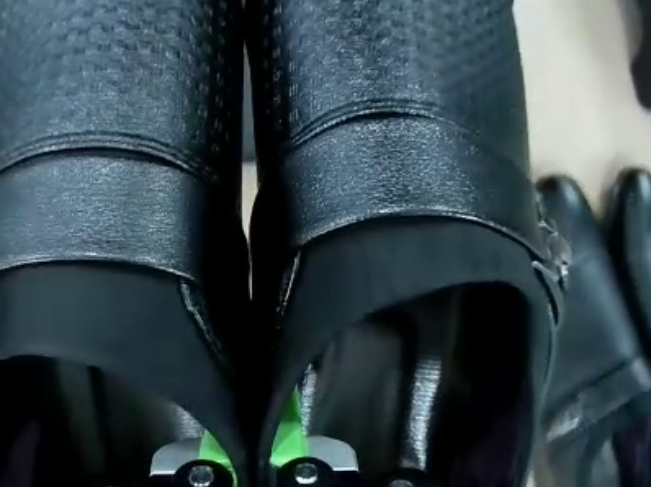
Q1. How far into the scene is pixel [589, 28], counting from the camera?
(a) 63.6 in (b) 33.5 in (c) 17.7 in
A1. c

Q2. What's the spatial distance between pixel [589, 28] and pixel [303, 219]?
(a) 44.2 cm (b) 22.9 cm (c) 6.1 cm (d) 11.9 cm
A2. a

